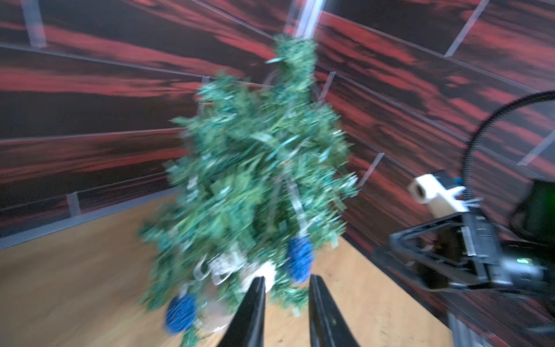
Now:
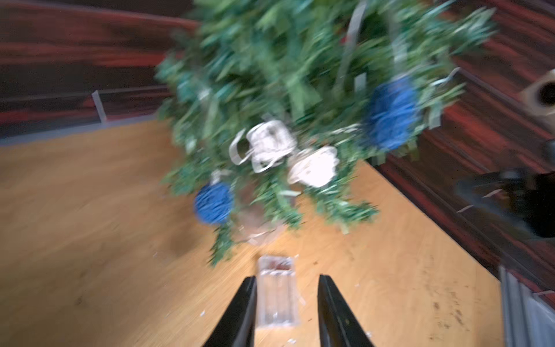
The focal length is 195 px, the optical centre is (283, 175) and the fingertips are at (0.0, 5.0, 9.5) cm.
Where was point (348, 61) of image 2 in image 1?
[275, 207]
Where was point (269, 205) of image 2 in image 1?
[230, 301]
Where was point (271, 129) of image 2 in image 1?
[227, 253]
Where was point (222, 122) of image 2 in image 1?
[189, 254]
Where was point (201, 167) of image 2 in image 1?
[171, 282]
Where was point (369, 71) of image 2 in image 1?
[288, 218]
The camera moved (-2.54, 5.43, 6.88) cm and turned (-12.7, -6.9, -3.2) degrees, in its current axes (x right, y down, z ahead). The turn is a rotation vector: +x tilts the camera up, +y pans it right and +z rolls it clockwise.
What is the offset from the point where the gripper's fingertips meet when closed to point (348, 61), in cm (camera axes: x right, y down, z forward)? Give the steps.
Match in image 1: (275, 207)
Lens distortion: small, but non-square pixels can throw off triangulation
Depth ≈ 11.2 cm
Right of the camera ≈ 3.7 cm
Down from the camera ≈ -6.1 cm
Offset = (right, down, depth) − fingertips = (3.7, -6.1, 11.2) − (0.0, 5.0, 9.5) = (3.7, -11.1, 1.7) cm
Between the fingers? no
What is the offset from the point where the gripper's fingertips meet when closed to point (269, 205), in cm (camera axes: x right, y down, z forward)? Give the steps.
Match in image 1: (230, 301)
Lens distortion: small, but non-square pixels can throw off triangulation
Depth ≈ 18.9 cm
Right of the camera ≈ -1.4 cm
Down from the camera ≈ 2.7 cm
Offset = (right, down, depth) − fingertips = (-1.4, 2.7, 18.9) − (0.0, 5.0, 9.5) = (-1.4, -2.3, 9.4) cm
Between the fingers? no
